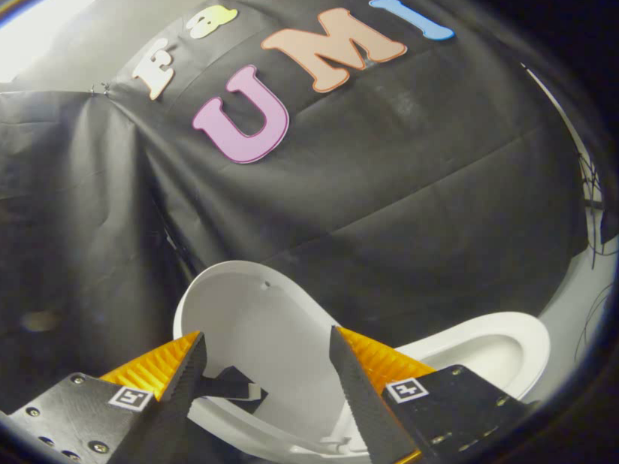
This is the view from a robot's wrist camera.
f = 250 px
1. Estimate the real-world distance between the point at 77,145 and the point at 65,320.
~65.8 cm
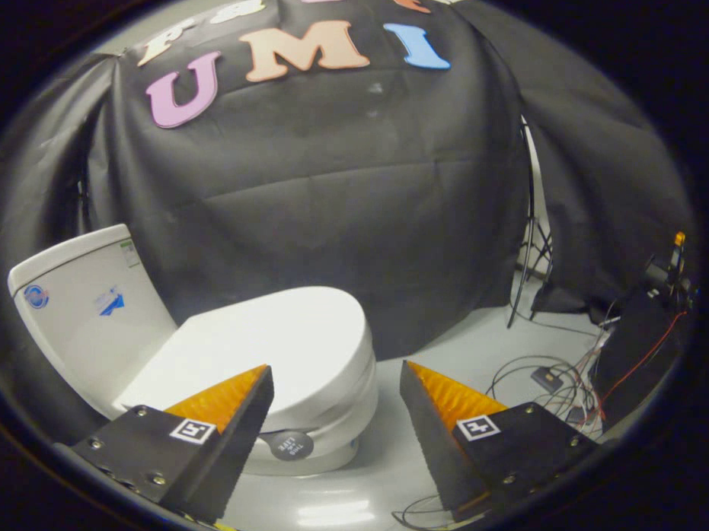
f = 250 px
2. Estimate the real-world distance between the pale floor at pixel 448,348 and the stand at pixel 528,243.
~53.0 cm
